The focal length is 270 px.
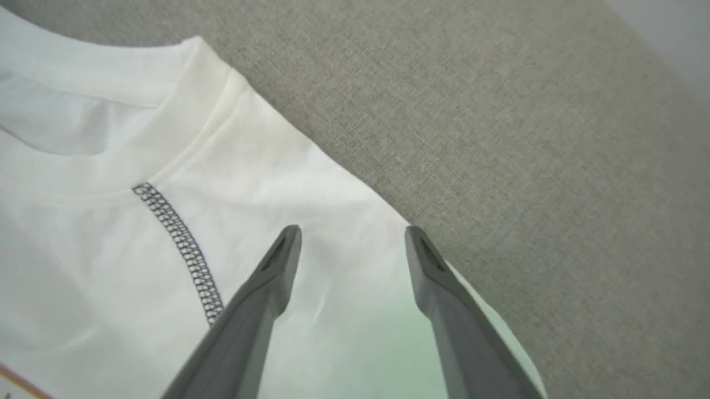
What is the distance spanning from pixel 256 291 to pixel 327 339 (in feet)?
0.150

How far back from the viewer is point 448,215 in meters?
0.120

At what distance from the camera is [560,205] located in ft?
0.416

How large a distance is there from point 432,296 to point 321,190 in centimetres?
5.7

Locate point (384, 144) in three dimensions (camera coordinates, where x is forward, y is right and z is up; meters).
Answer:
(0.120, 0.014, 0.024)

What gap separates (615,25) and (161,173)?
0.251 metres

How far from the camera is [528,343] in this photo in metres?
0.119

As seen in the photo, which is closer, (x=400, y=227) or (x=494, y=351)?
(x=494, y=351)

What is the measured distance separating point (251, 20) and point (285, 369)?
5.86 inches

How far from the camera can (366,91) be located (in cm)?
12.2

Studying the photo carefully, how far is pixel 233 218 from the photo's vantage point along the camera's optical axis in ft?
0.356

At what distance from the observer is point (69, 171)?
10.2cm

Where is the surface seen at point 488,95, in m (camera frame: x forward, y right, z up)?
(0.129, 0.065, 0.050)

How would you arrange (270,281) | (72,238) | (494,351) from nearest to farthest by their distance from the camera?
(494,351)
(270,281)
(72,238)

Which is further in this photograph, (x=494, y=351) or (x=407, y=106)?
(x=407, y=106)

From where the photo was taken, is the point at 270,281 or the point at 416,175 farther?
the point at 416,175

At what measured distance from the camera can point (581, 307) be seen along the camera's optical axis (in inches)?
4.84

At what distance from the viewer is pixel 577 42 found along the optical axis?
0.142 m

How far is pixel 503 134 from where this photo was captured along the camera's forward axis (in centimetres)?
12.7

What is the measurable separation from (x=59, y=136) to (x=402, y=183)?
5.70 inches

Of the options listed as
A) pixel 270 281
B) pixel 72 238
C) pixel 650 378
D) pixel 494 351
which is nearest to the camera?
pixel 494 351

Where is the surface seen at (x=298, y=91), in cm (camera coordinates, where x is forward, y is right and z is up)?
(11.8, -2.4, 4.7)

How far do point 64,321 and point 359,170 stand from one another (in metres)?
0.127
